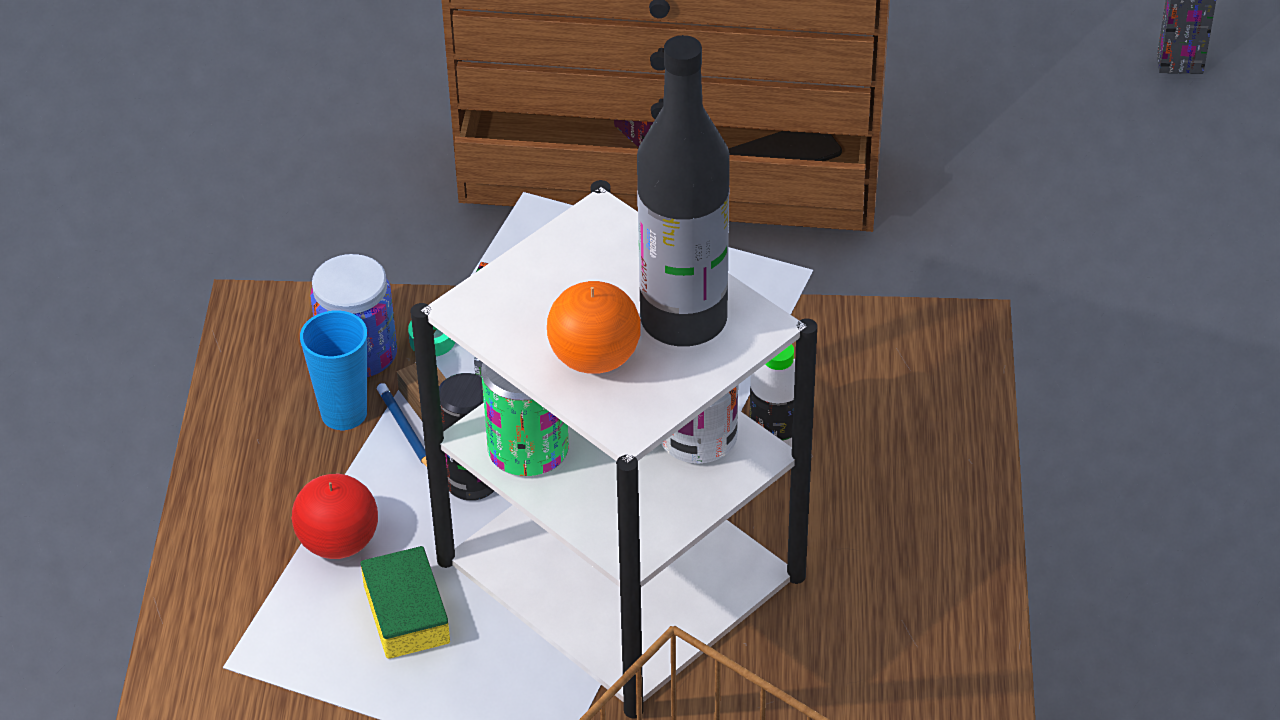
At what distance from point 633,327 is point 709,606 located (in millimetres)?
391

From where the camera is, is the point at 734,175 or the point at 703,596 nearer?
the point at 703,596

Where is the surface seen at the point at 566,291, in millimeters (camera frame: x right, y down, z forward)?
(-62, -58, 2320)

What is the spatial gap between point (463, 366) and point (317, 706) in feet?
1.455

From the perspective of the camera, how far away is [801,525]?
2560 mm

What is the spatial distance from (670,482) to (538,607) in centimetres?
20.9

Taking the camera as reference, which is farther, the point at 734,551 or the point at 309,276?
the point at 309,276

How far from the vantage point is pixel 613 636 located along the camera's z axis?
2570mm

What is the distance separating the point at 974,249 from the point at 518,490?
1.553 m

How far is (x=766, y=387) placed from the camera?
2682 mm

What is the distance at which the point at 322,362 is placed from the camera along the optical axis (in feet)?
8.807

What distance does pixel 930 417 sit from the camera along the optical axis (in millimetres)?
2768

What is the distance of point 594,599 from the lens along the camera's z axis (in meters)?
2.601

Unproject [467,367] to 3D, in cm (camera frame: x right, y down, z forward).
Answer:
(-17.7, 0.8, 282.3)

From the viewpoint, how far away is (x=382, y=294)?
2756mm

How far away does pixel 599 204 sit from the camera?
2489 mm

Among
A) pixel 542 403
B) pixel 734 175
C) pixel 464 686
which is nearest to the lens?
pixel 542 403
